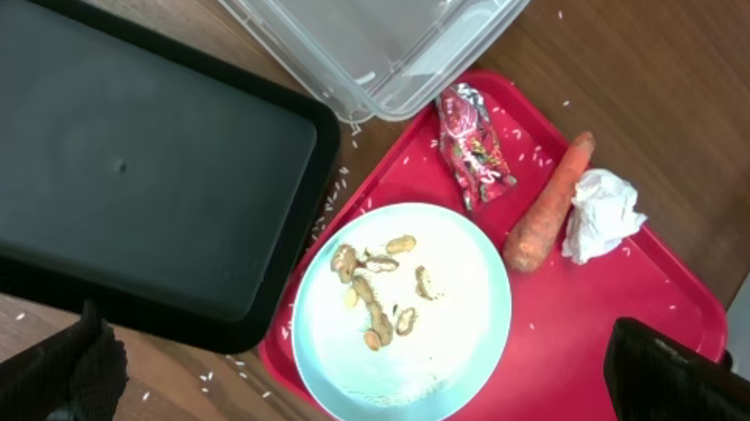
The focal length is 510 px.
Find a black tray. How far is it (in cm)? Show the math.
Position in the image: (102, 170)
Edge pixels: (32, 298), (140, 27)
Size in pixels = sqrt((140 - 32)^2 + (298 - 27)^2) = 292 px
True size ≈ 19.4 cm
Depth = focal length * true size / size in pixels = 510 * 19.4 / 292 = 33.9 cm
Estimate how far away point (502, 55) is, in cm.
43.6
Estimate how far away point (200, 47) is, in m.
0.366
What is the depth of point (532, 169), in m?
0.445
